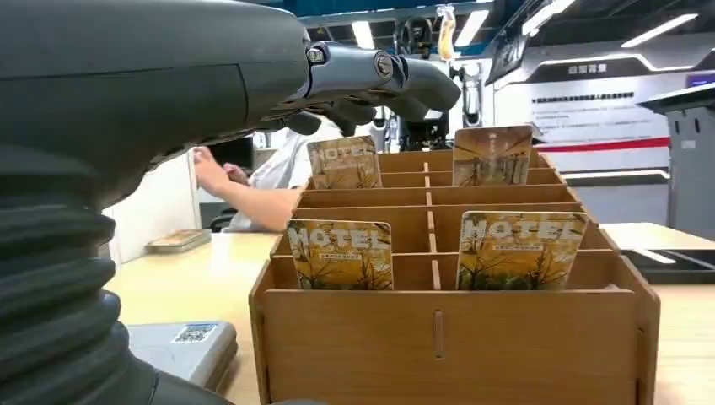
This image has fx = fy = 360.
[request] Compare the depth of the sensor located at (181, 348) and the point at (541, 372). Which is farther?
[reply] It would be the sensor located at (181, 348).
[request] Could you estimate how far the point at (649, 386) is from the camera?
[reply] It's about 16.8 cm away.
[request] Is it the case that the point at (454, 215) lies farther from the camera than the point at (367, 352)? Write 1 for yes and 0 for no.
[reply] 1
